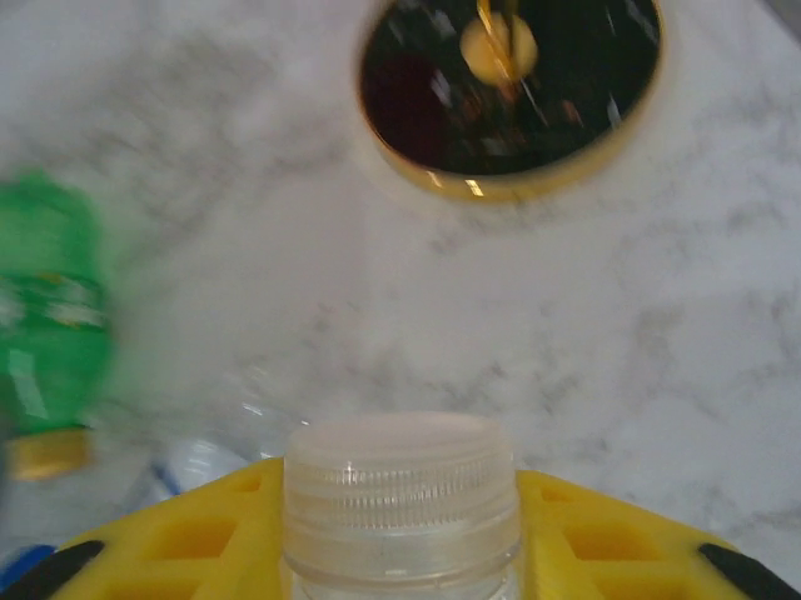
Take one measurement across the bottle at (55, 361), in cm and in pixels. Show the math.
Physical span ≈ 15.3 cm
Edge pixels: (55, 183), (55, 474)
Span in the image = 474 - 183 = 291 px
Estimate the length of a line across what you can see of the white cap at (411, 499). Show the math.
Physical span ≈ 3.7 cm
Edge pixels: (284, 502), (517, 497)
Span in the image = √((517 - 284)² + (502 - 497)²) = 233 px
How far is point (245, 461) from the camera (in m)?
0.247
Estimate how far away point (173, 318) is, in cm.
27.6
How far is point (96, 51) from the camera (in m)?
0.342
